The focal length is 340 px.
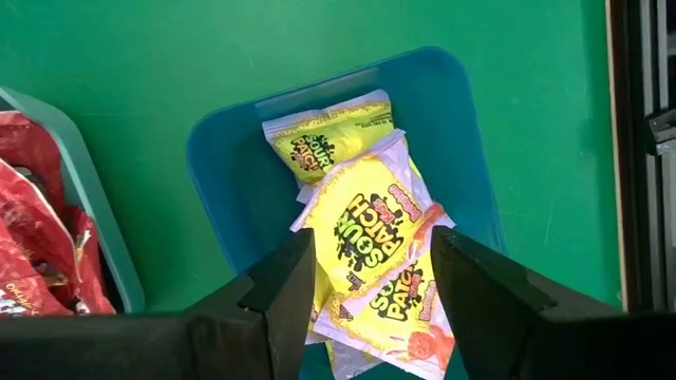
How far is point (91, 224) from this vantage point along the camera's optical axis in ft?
0.516

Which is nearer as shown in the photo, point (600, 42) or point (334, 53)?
point (334, 53)

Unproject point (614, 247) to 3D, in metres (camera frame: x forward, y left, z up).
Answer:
(0.263, -0.214, -0.045)

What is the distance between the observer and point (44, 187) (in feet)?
0.554

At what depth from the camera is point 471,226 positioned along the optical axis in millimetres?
185

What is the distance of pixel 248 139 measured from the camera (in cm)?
20.3

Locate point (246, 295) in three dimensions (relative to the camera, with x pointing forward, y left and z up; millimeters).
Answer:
(65, 17, -20)

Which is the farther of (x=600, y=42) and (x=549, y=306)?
(x=600, y=42)

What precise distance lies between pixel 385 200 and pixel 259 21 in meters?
0.124

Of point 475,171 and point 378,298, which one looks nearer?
point 475,171

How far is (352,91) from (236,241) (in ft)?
0.355

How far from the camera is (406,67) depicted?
172 millimetres

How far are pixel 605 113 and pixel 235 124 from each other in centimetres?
25.6

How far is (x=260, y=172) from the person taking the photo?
206 mm

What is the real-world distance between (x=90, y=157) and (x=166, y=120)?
44 mm

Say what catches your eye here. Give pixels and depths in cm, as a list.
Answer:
- blue basket (445, 116): 17.5 cm

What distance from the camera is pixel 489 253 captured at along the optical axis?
0.274 ft

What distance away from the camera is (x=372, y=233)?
176mm
